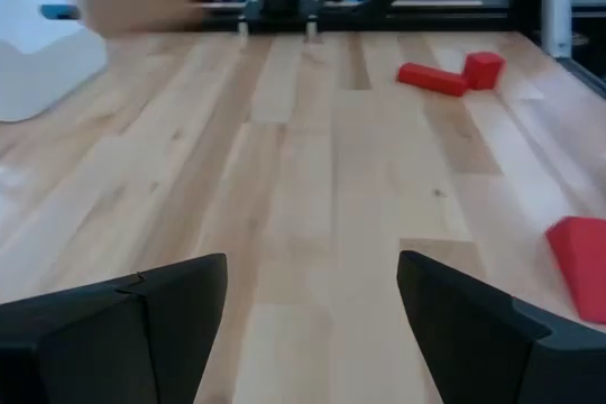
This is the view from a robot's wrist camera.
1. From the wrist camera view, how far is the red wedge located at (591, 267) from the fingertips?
My estimate: 186 millimetres.
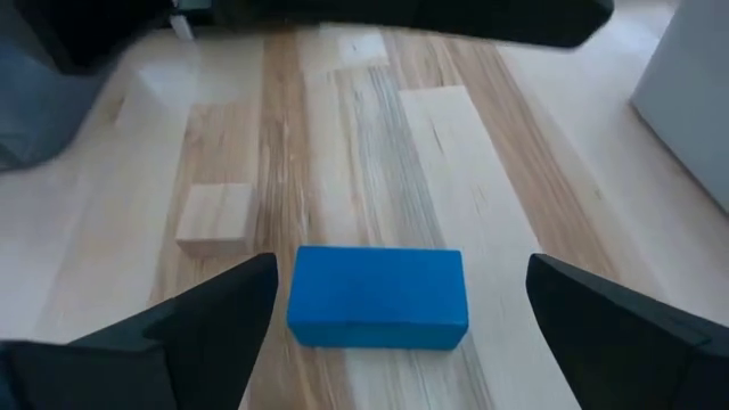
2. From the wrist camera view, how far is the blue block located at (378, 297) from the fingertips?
My estimate: 20 millimetres.
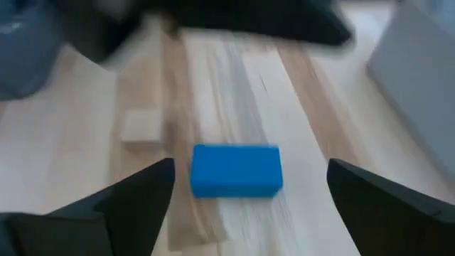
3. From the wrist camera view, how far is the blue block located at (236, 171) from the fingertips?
My estimate: 42 millimetres.
